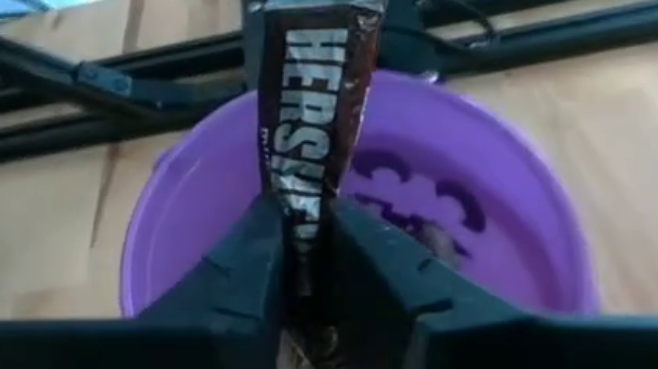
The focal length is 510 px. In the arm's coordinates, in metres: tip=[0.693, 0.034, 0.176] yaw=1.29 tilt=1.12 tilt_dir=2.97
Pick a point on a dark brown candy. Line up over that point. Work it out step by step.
Dark brown candy: pixel (317, 81)
Going straight down, the gripper lands at: (311, 215)
Offset right in the image ≈ 0.006 m
Offset up in the image ≈ 0.009 m
Image right, in the arm's axes = (cos(yaw), sin(yaw)) = (cos(1.29), sin(1.29)) = (0.277, 0.961)
Image up, in the arm's axes = (-sin(yaw), cos(yaw)) = (-0.961, 0.277)
Move = offset right · image right + offset up · image up = 0.006 · (0.277, 0.961) + 0.009 · (-0.961, 0.277) = (-0.007, 0.008) m
New position = tip + move = (0.693, 0.034) + (-0.007, 0.008) = (0.686, 0.042) m
Length of the move = √((-0.007)² + 0.008²) = 0.011 m
Already lined up (within 0.02 m)? 0.011 < 0.02, so yes
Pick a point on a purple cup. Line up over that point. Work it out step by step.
Purple cup: pixel (206, 206)
Going straight down, the gripper lands at: (311, 215)
Offset right in the image ≈ -0.051 m
Offset up in the image ≈ 0.058 m
Image right, in the arm's axes = (cos(yaw), sin(yaw)) = (cos(1.29), sin(1.29)) = (0.277, 0.961)
Image up, in the arm's axes = (-sin(yaw), cos(yaw)) = (-0.961, 0.277)
Move = offset right · image right + offset up · image up = -0.051 · (0.277, 0.961) + 0.058 · (-0.961, 0.277) = (-0.070, -0.033) m
New position = tip + move = (0.693, 0.034) + (-0.070, -0.033) = (0.623, 0.001) m
Length of the move = √((-0.070)² + (-0.033)²) = 0.077 m
Already lined up (within 0.02 m)? 0.077 ≥ 0.02, so no
